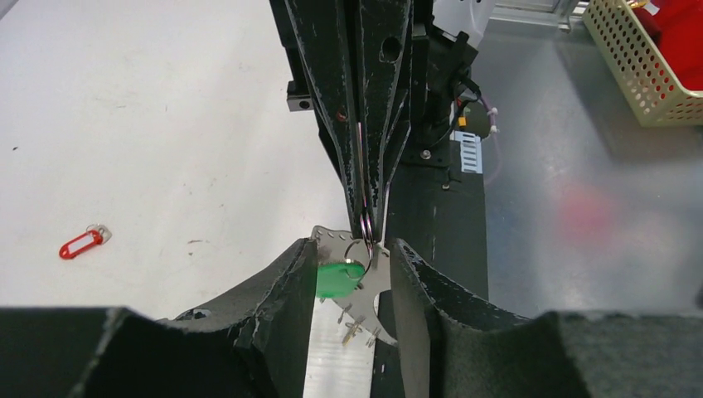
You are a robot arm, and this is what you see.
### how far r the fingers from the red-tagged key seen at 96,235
0.426 m

